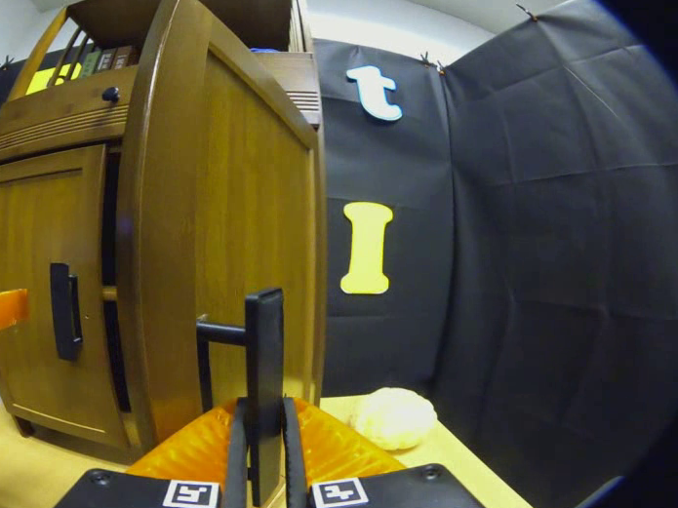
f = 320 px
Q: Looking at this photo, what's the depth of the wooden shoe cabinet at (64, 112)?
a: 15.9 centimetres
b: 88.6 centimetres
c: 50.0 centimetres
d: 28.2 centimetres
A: d
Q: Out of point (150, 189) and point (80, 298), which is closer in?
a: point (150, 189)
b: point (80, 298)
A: a
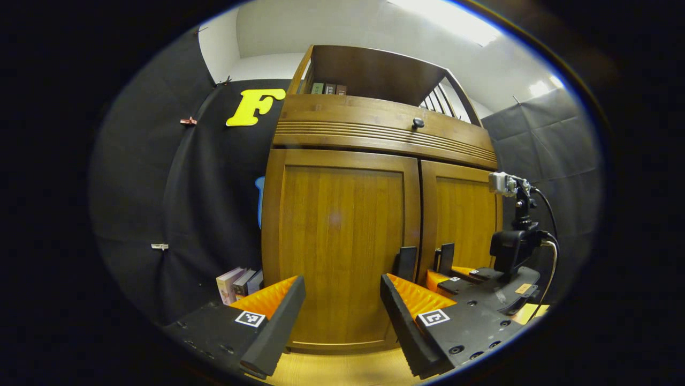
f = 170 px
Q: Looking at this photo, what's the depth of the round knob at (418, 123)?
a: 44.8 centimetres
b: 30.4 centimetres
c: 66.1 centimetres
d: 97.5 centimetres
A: b
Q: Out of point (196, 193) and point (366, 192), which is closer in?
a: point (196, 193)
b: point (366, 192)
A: b
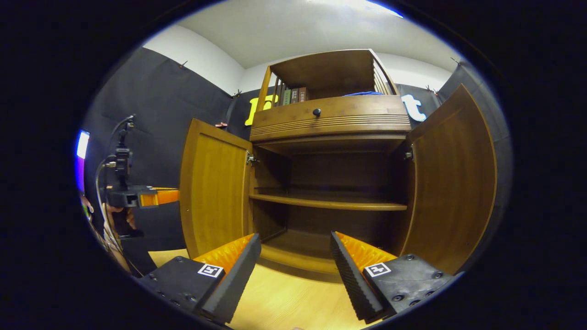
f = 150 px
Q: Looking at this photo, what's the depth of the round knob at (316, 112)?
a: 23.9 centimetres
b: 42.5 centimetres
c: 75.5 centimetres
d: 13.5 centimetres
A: b
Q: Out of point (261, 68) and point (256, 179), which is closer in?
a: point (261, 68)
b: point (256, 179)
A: b
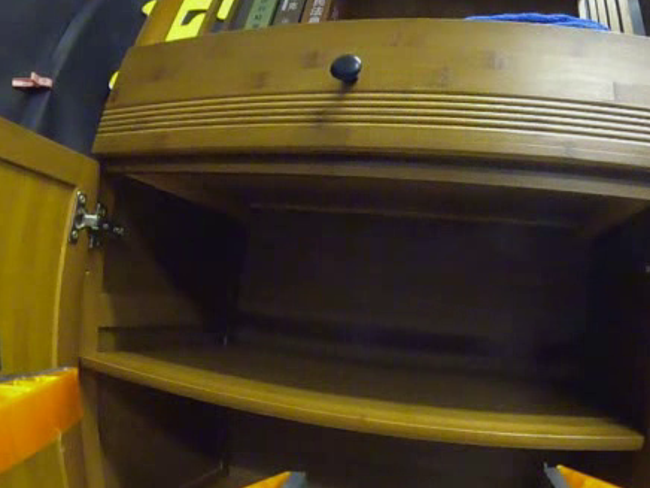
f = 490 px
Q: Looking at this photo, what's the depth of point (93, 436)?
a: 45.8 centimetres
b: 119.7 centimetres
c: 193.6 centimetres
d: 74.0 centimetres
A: a
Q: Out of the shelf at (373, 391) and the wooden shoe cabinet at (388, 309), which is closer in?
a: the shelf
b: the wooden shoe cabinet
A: a
